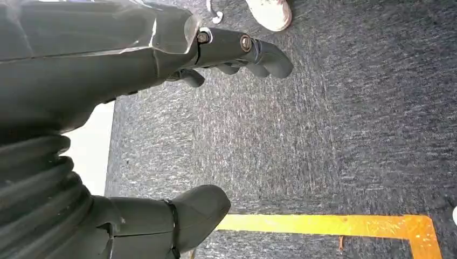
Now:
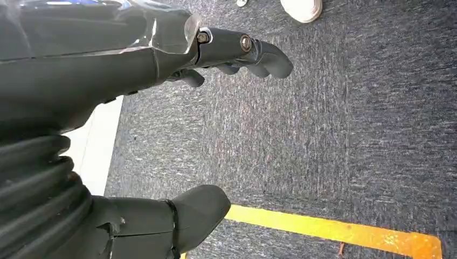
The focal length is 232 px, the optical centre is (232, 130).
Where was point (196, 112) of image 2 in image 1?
[186, 128]
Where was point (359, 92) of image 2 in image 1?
[336, 89]
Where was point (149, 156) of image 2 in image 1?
[143, 177]
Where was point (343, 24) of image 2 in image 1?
[312, 28]
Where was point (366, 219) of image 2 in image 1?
[360, 209]
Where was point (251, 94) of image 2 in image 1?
[236, 103]
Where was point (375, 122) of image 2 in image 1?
[355, 114]
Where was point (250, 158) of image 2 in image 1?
[242, 166]
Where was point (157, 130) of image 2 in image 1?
[148, 151]
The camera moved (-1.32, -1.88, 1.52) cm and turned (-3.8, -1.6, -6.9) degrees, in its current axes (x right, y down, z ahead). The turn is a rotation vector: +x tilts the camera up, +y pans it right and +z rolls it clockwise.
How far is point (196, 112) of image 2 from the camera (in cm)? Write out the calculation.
Match in image 1: (186, 128)
Lens distortion: small
Corrected for the turn = (186, 128) rotated by (3.8, 1.6, 6.9) degrees = (194, 108)
Disparity in y = 108 - 112 = -4 px, too small to triangulate
Estimated depth ≈ 87.1 cm
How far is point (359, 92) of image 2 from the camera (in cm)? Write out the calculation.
Match in image 1: (336, 89)
Lens distortion: small
Corrected for the turn = (336, 89) rotated by (3.8, 1.6, 6.9) degrees = (350, 86)
Disparity in x = 350 - 359 = -9 px, too small to triangulate
Estimated depth ≈ 56.1 cm
